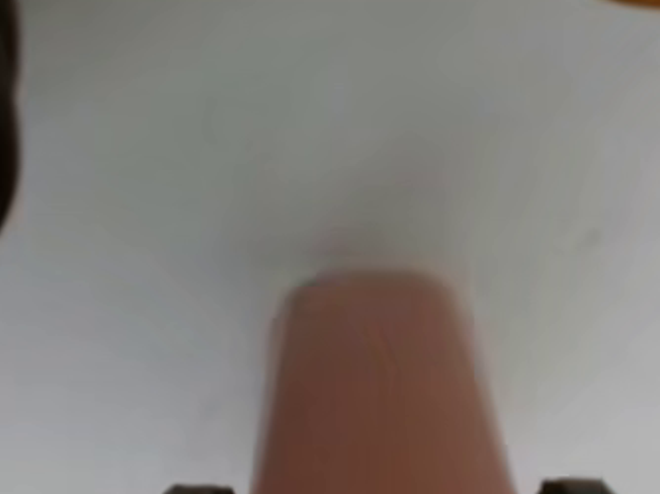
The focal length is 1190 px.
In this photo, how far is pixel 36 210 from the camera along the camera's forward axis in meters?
0.170

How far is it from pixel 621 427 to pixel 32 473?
89 mm

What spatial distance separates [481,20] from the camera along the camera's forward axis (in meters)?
0.162

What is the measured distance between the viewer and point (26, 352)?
177 mm

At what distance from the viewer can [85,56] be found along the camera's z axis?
0.164 meters

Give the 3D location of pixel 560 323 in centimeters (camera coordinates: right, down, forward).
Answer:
(3.4, 1.1, 17.5)

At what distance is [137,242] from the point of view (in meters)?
0.172

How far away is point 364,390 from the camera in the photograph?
5.17 inches

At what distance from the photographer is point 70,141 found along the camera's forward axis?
16.7 centimetres

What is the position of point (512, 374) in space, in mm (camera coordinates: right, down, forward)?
(27, 19, 177)

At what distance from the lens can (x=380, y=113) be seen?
6.54 inches

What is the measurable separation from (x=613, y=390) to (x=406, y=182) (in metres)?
0.045

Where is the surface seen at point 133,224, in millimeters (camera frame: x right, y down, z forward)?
(-28, -3, 171)

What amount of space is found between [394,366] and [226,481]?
54 millimetres

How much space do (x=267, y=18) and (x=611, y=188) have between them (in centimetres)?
5.4

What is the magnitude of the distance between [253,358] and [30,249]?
36mm

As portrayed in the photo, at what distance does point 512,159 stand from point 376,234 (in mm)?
22

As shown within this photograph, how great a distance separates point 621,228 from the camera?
171 millimetres
